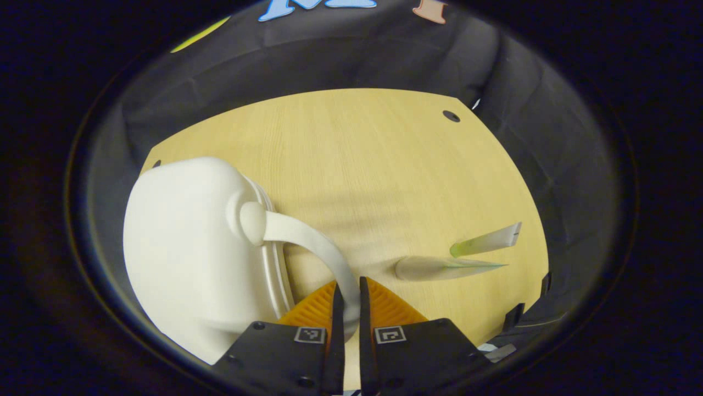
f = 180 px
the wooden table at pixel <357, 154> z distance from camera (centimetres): 36.6
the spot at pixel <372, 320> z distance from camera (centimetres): 8.2
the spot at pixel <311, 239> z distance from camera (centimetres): 14.5
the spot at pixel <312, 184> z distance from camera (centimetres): 32.7
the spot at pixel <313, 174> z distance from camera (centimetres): 33.8
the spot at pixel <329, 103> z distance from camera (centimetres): 44.9
